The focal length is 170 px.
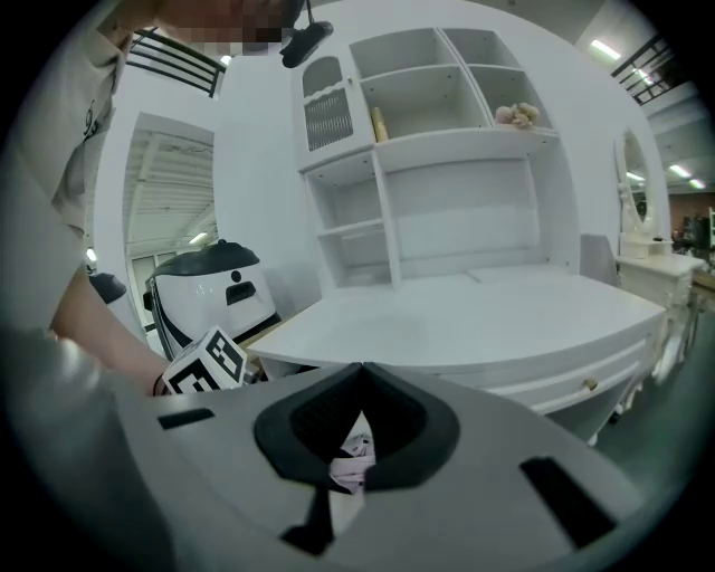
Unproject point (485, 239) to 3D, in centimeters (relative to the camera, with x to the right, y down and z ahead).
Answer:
(54.2, -18.9, 62.2)

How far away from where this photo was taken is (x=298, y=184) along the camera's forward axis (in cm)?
83.8

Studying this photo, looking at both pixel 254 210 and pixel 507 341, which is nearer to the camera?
pixel 507 341

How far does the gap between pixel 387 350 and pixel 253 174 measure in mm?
1336

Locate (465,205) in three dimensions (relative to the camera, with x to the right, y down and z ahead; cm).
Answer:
(45.0, -33.6, 61.8)

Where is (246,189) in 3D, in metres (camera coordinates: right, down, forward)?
(-0.812, -0.669, 0.977)

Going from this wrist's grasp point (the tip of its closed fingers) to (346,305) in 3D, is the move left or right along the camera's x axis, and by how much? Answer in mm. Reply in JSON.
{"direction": "left", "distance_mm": 35}

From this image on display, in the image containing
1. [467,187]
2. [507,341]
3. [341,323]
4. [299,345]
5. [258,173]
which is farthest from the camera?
[258,173]

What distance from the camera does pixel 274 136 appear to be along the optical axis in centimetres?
80.8

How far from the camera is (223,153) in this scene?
0.987 m

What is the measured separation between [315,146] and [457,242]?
68.5cm

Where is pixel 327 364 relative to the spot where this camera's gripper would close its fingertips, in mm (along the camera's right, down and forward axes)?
(-47, 83, 156)

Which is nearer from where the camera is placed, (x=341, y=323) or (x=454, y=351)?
(x=454, y=351)

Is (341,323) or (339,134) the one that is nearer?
(341,323)

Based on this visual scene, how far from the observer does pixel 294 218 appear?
35.42 inches

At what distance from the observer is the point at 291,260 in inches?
38.42

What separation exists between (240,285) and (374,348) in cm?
69.4

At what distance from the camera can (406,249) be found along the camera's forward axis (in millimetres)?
746

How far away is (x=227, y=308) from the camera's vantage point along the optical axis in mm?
591

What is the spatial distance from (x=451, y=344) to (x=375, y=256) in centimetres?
60.2

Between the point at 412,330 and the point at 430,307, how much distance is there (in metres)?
0.115

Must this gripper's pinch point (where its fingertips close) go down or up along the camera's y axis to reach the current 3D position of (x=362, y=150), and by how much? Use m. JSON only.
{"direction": "up", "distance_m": 0.488}

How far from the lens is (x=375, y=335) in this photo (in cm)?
32.0

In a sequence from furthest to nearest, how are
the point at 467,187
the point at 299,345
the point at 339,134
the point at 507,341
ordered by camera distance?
the point at 467,187 → the point at 339,134 → the point at 299,345 → the point at 507,341

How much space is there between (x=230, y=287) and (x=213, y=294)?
0.079 metres

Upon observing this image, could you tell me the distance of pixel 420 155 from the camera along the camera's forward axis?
53.7 centimetres

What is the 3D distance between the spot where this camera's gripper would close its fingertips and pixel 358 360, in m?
0.162
